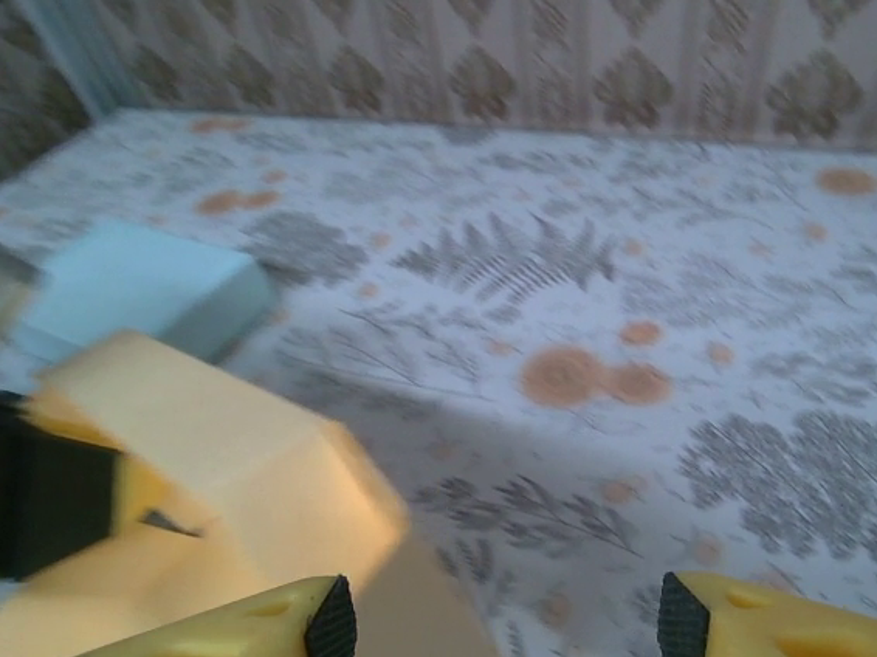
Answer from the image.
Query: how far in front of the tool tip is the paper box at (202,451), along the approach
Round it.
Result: Around 7 cm
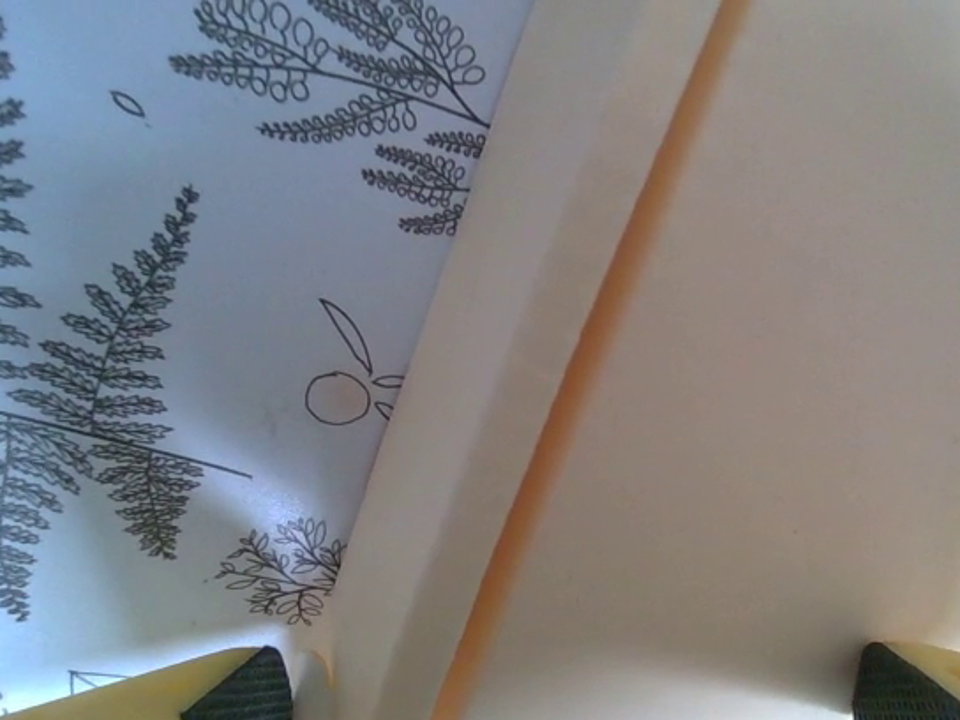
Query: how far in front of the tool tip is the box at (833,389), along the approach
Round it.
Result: Around 2 cm
